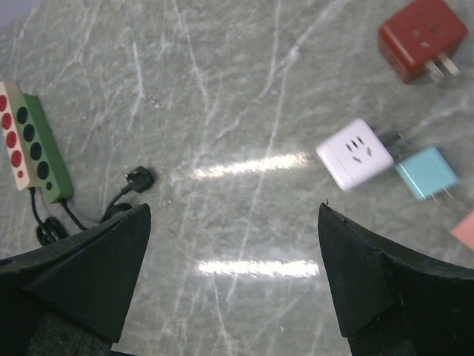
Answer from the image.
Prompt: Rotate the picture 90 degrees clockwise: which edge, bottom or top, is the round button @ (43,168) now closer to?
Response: top

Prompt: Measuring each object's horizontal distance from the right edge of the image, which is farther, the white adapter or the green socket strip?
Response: the green socket strip

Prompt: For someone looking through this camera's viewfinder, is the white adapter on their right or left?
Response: right

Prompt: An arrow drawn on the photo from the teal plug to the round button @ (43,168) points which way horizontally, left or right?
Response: left

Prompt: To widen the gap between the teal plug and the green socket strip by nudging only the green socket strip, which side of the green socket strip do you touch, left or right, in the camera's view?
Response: right

